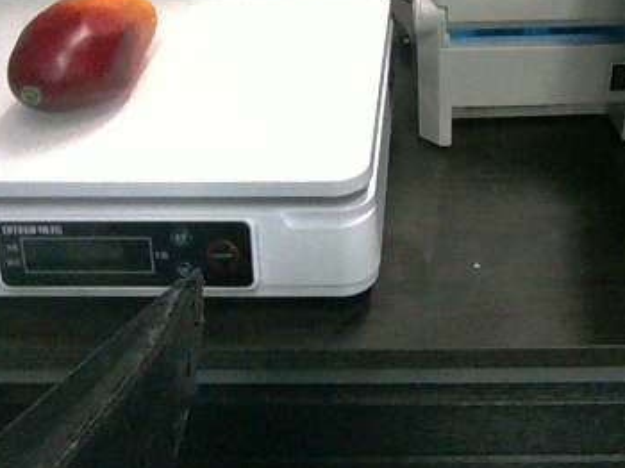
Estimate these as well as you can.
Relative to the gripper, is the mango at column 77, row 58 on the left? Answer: yes
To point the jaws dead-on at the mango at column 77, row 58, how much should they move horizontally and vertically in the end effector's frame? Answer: left 19.6 centimetres, then down 8.5 centimetres
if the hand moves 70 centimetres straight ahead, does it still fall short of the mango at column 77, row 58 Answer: no
